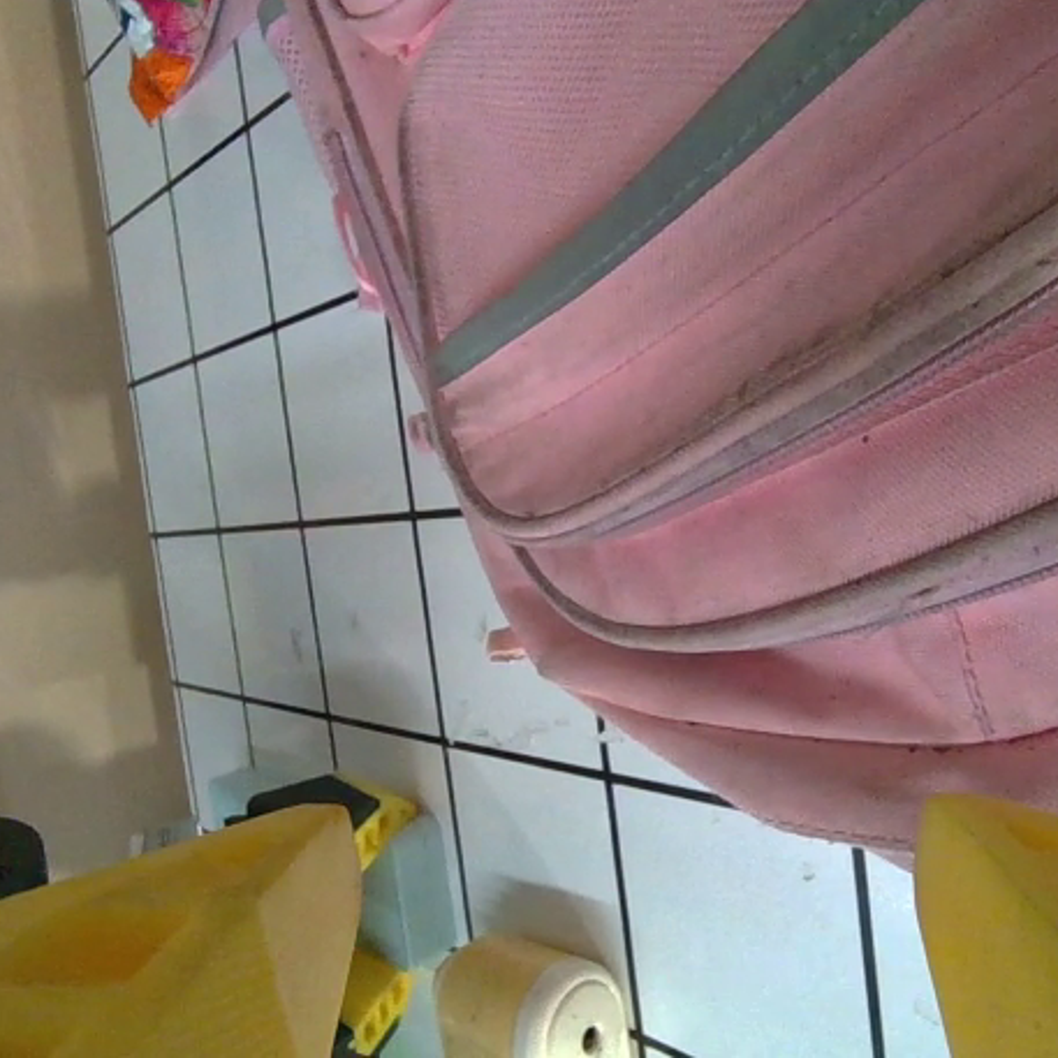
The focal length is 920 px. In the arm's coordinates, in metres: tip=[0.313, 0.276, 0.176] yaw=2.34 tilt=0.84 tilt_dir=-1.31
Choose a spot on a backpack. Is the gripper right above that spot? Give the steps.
Backpack: at (1019, 269)
Where the gripper would land: (1008, 662)
Error right in the picture ≈ 0.010 m
Error up in the picture ≈ 0.065 m
Picture right, in the arm's axes = (cos(yaw), sin(yaw)) = (cos(2.34), sin(2.34)) = (-0.696, 0.718)
Picture up, in the arm's axes = (-sin(yaw), cos(yaw)) = (-0.718, -0.696)
Move = error right × picture right + error up × picture up = 0.010 × (-0.696, 0.718) + 0.065 × (-0.718, -0.696) = (-0.054, -0.038) m
Target = tip + move = (0.313, 0.276) + (-0.054, -0.038) = (0.259, 0.238) m
Distance to move = √((-0.054)² + (-0.038)²) = 0.066 m
Lined up (within 0.02 m)? 0.066 ≥ 0.02, so no
